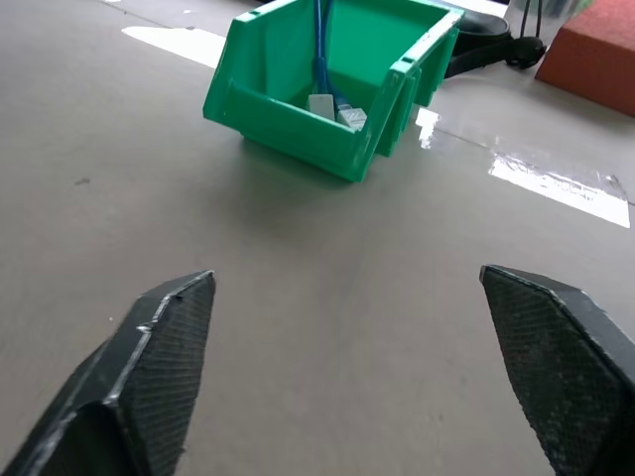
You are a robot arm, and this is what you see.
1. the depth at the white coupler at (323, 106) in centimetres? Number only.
29.5
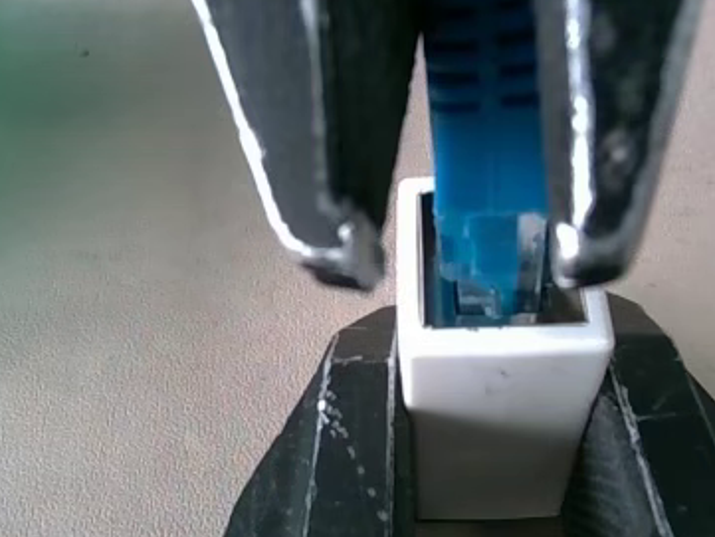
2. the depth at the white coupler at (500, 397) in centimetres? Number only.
6.9
